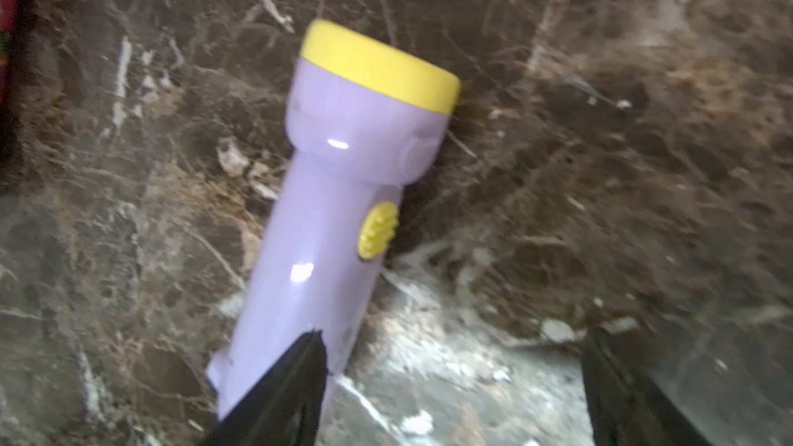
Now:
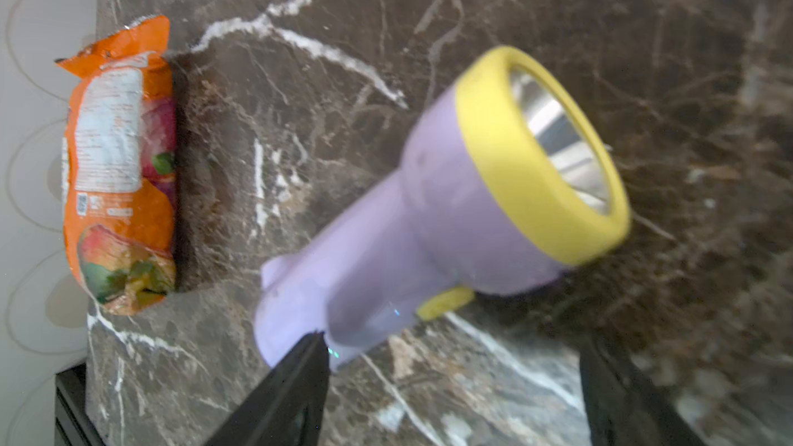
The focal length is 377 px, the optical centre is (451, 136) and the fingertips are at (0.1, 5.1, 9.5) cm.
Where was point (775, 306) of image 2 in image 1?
[526, 203]
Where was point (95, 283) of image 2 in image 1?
out of view
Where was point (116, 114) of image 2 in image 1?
out of view
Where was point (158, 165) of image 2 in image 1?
out of view
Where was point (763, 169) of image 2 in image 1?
[533, 114]
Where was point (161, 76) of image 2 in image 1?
out of view
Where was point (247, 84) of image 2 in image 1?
out of view
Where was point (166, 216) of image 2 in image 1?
out of view
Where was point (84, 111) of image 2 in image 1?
out of view
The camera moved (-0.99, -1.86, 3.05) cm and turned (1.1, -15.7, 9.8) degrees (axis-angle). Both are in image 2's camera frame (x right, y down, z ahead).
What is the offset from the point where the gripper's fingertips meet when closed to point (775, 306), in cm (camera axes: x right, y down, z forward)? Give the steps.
Match in image 1: (526, 203)
Lens distortion: small
Corrected for the turn = (526, 203) rotated by (-1.1, 15.7, -9.8) degrees = (655, 193)
Disparity in x = 655 - 775 = -120 px
Pixels from centre = 655 - 451 = 204 px
Depth = (focal length * move right - pixels from centre * move ahead) / disparity = (377 * (-0.99) - 204 * 3.05) / (-120) = (-373.23 - 622.2) / (-120) = -995.43 / (-120) = 8.3 cm
Right of the camera ≈ 7.1 cm
Down from the camera ≈ 3.5 cm
Offset = (right, down, depth) - fingertips = (7.1, 3.5, 8.3) - (0.1, 5.1, 9.5) = (7.0, -1.6, -1.2) cm
Would the fingertips close on that exact spot? no
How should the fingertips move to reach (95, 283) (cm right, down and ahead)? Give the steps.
Match in image 1: out of view, so can't triangulate
Depth by eye ≈ 20.6 cm
Right of the camera ≈ -19.5 cm
Down from the camera ≈ 7.5 cm
Offset = (right, down, depth) - fingertips = (-19.5, 7.5, 20.6) - (0.1, 5.1, 9.5) = (-19.6, 2.4, 11.1) cm
Would the fingertips close on that exact spot? no
